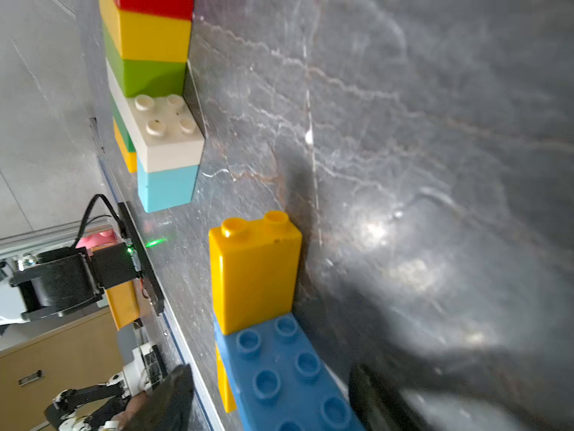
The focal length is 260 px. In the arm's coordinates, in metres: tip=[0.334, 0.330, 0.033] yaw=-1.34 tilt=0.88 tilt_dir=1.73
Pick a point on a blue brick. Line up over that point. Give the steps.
Blue brick: at (302, 365)
Where the gripper would land: (275, 376)
Gap right in the image ≈ 0.005 m
Gap up in the image ≈ 0.004 m
Image right, in the arm's axes = (cos(yaw), sin(yaw)) = (cos(-1.34), sin(-1.34)) = (0.229, -0.973)
Image up, in the arm's axes = (-sin(yaw), cos(yaw)) = (0.973, 0.229)
Move = gap right × image right + gap up × image up = 0.005 × (0.229, -0.973) + 0.004 × (0.973, 0.229) = (0.005, -0.004) m
New position = tip + move = (0.334, 0.330) + (0.005, -0.004) = (0.339, 0.326) m
Length of the move = √(0.005² + (-0.004)²) = 0.006 m
Lined up already (within 0.02 m)? 0.006 < 0.02, so yes
